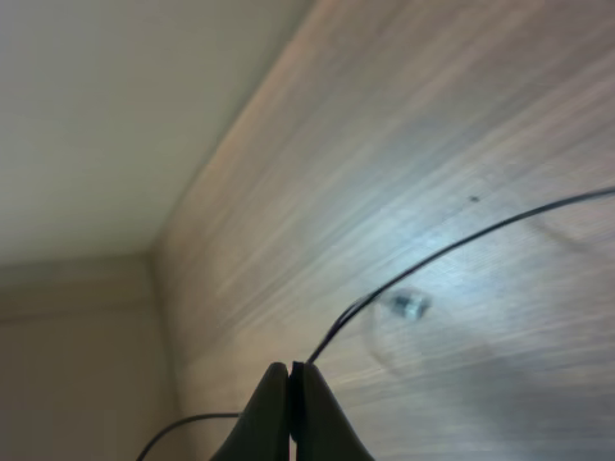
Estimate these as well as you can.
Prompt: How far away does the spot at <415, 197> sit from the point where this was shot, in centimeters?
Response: 36.1 centimeters

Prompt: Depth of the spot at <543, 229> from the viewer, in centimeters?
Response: 28.2 centimeters

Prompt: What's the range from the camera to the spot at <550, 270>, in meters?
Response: 0.282 meters

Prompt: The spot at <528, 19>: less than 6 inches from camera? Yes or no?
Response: No

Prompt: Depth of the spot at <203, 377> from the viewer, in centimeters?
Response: 75.4 centimeters

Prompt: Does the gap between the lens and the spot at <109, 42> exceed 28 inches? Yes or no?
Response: No

